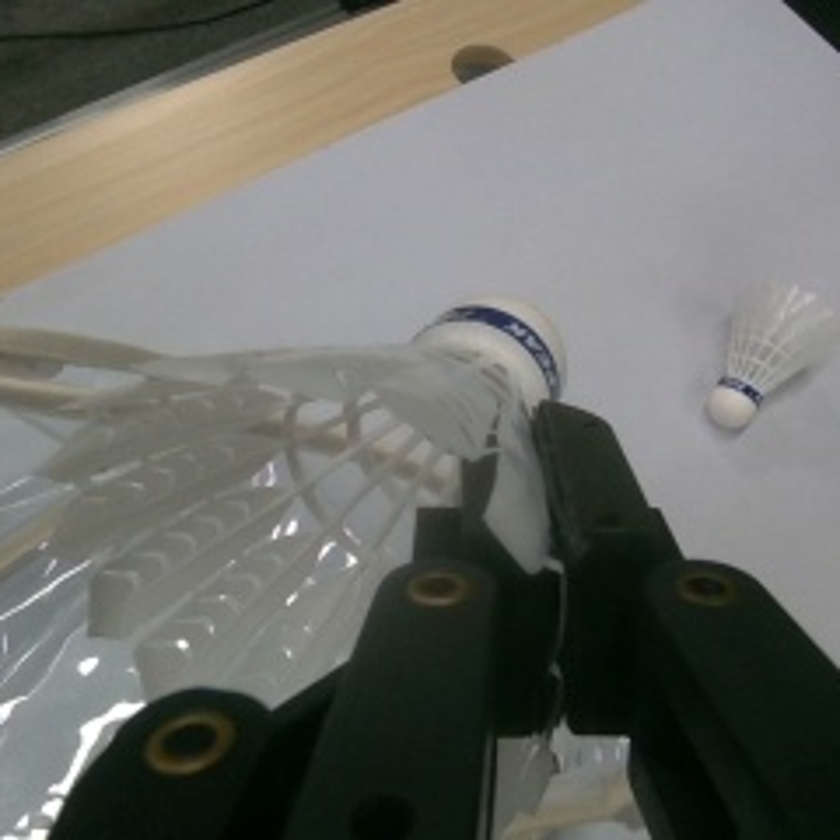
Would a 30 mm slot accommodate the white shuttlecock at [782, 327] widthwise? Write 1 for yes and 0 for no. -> 0
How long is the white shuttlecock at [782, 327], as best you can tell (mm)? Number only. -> 79
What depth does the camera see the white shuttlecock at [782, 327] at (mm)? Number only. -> 412
